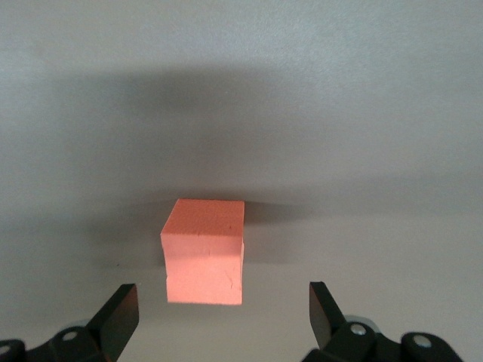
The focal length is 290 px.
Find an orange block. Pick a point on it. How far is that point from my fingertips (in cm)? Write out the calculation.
Where the fingertips would meet: pixel (224, 288), depth: about 16.4 cm
Orange block: pixel (203, 250), depth: about 21.8 cm
Forward = object depth - fingertip depth = 21.8 - 16.4 = 5.4 cm
Right of the fingertips: about -1.9 cm
Down from the fingertips: about -0.9 cm
Total distance = sqrt(forward^2 + right^2 + down^2) = sqrt(5.4^2 + (-1.9)^2 + (-0.9)^2) = 5.8 cm
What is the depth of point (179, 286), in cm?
22.9
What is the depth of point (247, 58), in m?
0.22
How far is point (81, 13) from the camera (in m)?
0.21
